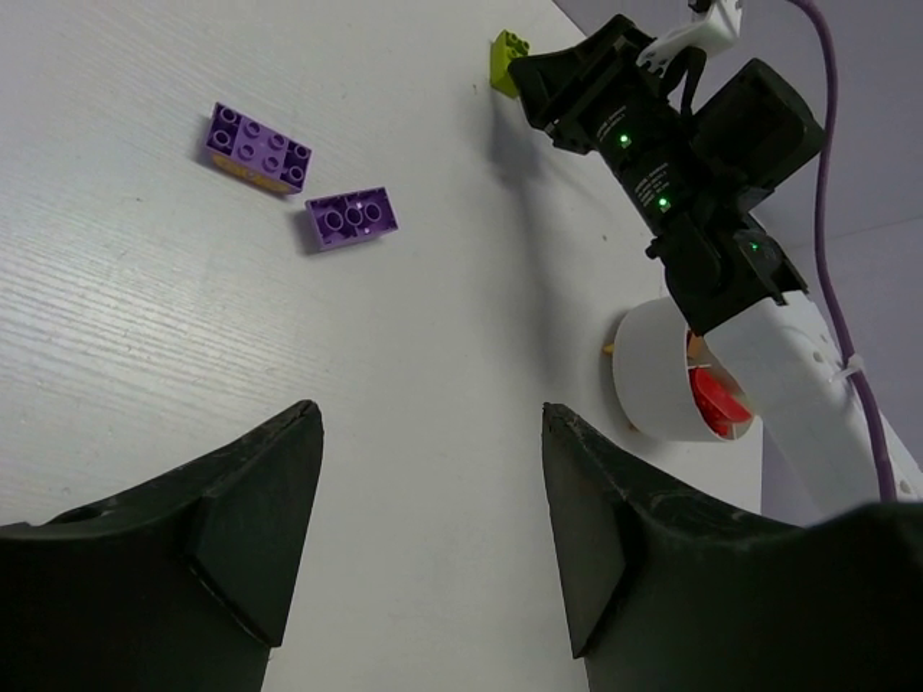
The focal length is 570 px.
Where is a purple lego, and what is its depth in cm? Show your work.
Location: (245, 147)
Edge pixels: (242, 178), (267, 128)
Span in pixels = √((267 − 242)² + (178 − 128)²) = 56 px
True span ≈ 3.6 cm
Depth = focal length × true span ÷ span in pixels = 570 × 3.6 ÷ 56 = 36.6 cm
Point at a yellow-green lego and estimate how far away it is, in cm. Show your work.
Location: (508, 46)
Edge pixels: (500, 92), (513, 34)
Span in pixels = √((513 − 500)² + (92 − 34)²) = 59 px
True span ≈ 5.1 cm
Depth = focal length × true span ÷ span in pixels = 570 × 5.1 ÷ 59 = 49.3 cm
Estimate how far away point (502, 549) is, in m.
0.459
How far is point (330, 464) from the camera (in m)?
0.375
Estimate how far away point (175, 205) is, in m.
0.333
